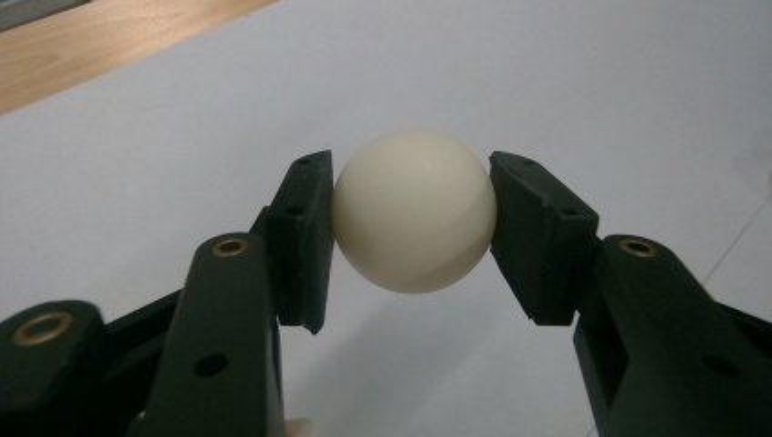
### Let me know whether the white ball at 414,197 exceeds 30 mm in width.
Yep.

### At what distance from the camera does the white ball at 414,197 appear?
The camera is 9.6 cm from the white ball at 414,197.

